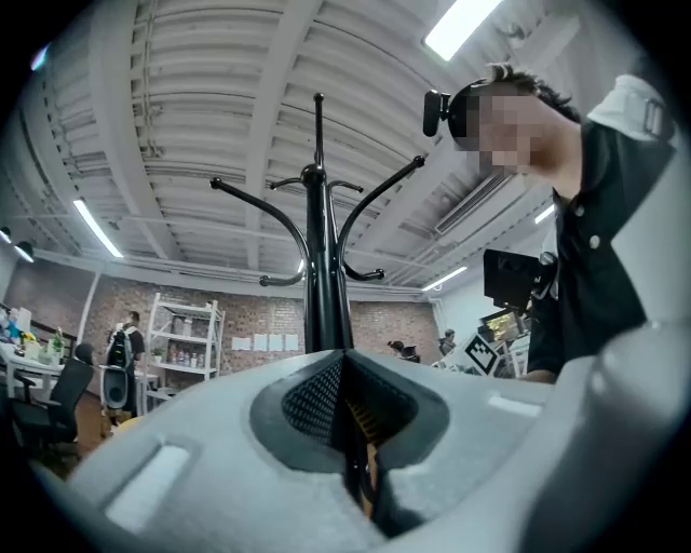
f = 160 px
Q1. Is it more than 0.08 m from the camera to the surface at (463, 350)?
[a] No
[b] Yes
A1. b

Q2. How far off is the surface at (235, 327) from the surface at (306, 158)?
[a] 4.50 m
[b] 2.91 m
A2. b

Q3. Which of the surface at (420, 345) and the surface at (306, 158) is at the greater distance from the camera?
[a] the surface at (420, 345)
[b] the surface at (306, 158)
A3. a

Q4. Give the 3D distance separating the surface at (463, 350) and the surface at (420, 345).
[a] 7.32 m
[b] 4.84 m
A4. b

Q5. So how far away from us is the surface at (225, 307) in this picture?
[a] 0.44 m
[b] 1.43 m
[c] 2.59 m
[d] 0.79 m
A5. c

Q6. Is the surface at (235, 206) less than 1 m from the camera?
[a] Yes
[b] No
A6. b

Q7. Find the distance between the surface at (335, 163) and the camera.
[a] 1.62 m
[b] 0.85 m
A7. a

